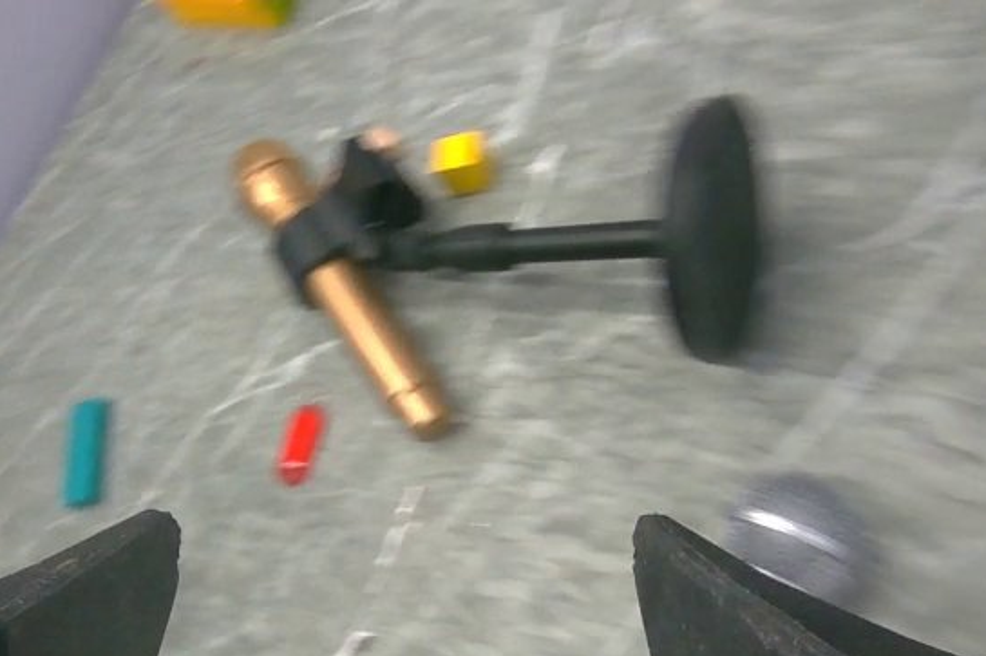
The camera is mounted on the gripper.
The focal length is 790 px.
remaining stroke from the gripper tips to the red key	22.0 cm.
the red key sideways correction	6.8 cm left.
